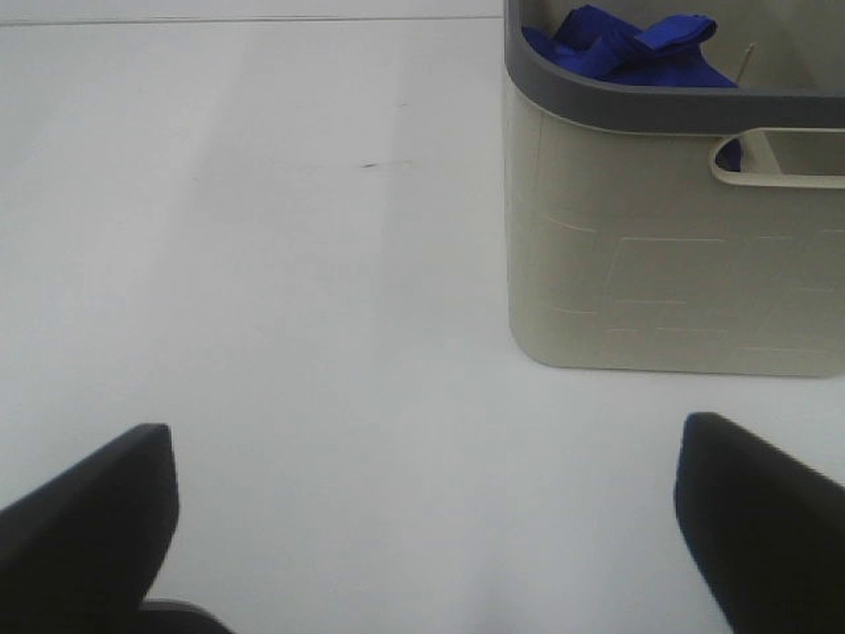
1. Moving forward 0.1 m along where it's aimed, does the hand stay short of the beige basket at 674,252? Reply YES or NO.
YES
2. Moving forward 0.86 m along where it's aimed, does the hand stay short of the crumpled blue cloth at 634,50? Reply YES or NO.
NO
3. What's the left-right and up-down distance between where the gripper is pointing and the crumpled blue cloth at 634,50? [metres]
0.153 m to the right, 0.065 m up
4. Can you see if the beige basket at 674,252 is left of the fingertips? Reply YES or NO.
NO
